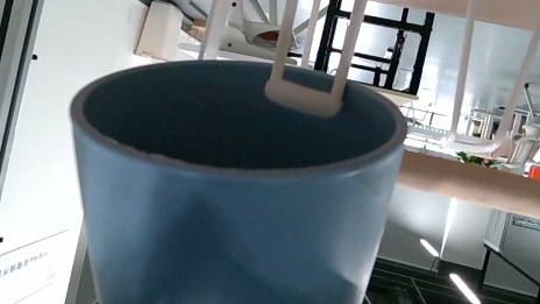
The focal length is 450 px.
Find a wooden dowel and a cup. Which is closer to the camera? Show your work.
Wooden dowel: at (517, 183), depth: about 15.0 cm
Cup: at (234, 226), depth: about 9.2 cm
Comparison: 9.2 < 15.0
Answer: cup
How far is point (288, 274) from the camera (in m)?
0.100
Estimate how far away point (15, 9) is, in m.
0.565
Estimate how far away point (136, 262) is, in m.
0.103
